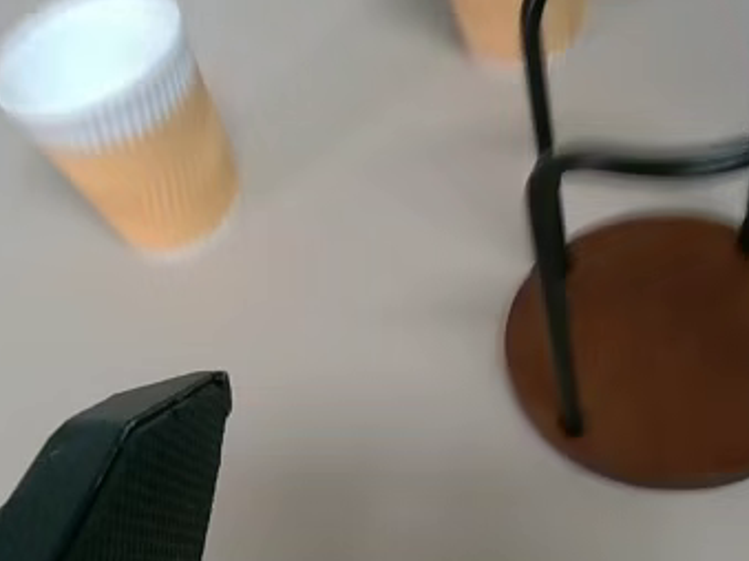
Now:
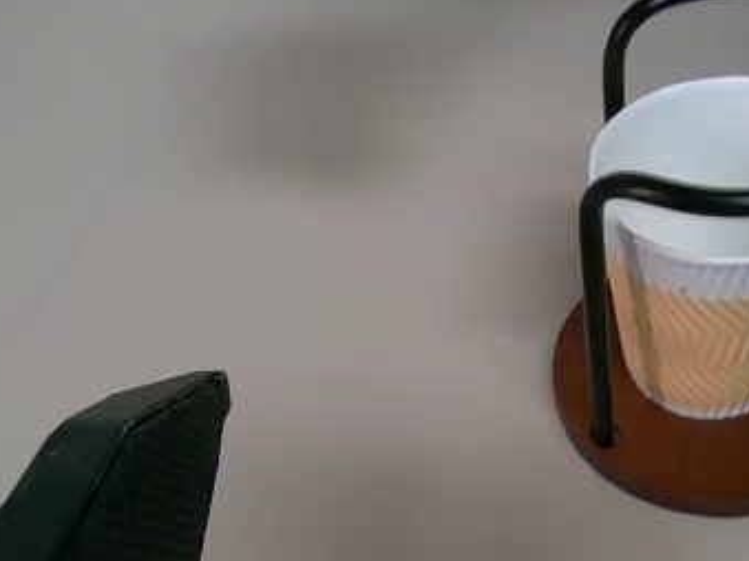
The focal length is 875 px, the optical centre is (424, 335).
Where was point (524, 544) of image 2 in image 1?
[503, 551]
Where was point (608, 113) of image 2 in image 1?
[530, 82]
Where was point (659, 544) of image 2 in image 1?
[643, 528]
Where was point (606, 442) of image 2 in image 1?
[575, 431]
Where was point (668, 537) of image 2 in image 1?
[651, 520]
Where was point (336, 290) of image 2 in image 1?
[258, 307]
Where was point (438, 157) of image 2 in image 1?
[345, 152]
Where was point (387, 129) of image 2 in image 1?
[286, 128]
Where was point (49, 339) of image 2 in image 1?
out of view
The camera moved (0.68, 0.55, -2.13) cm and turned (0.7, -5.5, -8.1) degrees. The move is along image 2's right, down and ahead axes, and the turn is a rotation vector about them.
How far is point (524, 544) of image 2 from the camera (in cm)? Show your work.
Match in image 1: (503, 551)
Lens distortion: small
Corrected for the turn = (503, 551) rotated by (-0.7, 5.5, 8.1) degrees = (556, 580)
Shift in y = 580 - 544 = 36 px
Pixels from centre = 580 - 335 = 245 px
Depth = (focal length · move down - pixels from centre · move ahead) / shift = (875 · 0.55 - 245 · (-2.13)) / 36 = (481.25 - (-521.85)) / 36 = 1003.1 / 36 = 27.9 cm
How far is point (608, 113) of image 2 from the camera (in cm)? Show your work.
Match in image 1: (530, 82)
Lens distortion: small
Corrected for the turn = (530, 82) rotated by (-0.7, 5.5, 8.1) degrees = (650, 113)
Shift in x = 650 - 608 = 42 px
Pixels from centre = 650 - 424 = 226 px
Depth = (focal length · move right - pixels from centre · move ahead) / shift = (875 · 0.68 - 226 · (-2.13)) / 42 = (595 - (-481.38)) / 42 = 1076.38 / 42 = 25.6 cm
